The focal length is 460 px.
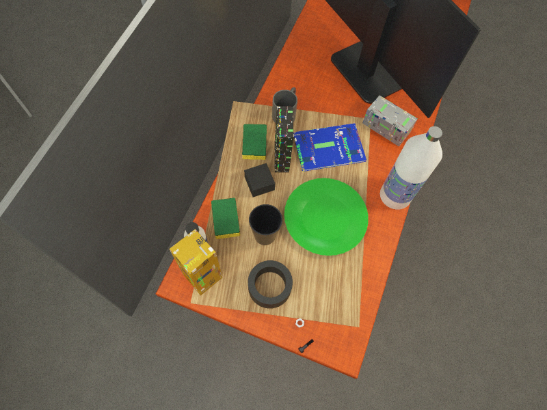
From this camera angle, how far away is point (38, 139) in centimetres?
229.8

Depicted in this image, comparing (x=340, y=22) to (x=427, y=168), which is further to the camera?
(x=340, y=22)

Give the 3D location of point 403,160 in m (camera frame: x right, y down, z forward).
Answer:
(0.303, -0.103, 1.065)

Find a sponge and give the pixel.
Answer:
(225, 218)

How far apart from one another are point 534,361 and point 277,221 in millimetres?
1474

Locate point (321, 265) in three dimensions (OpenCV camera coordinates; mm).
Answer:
(122, 155, 1169)

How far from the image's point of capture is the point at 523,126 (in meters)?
2.42

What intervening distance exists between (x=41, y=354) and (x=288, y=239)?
131.2 centimetres

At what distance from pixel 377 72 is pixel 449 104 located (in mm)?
1217

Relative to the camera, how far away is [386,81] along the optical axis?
1.41 metres

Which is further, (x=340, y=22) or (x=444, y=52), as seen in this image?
(x=340, y=22)

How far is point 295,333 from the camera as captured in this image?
1.10m

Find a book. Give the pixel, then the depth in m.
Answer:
(329, 147), 1.307 m

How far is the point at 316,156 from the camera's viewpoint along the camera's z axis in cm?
129.3

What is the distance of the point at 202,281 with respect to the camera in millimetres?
1047

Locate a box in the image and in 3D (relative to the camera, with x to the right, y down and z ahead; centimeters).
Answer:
[259, 180], at (-3.8, -6.7, 121.9)

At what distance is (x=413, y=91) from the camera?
4.221ft

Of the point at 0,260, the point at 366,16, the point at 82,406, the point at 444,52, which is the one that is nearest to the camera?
the point at 444,52

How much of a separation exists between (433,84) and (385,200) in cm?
32.9

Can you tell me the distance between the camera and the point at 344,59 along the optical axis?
144.4cm
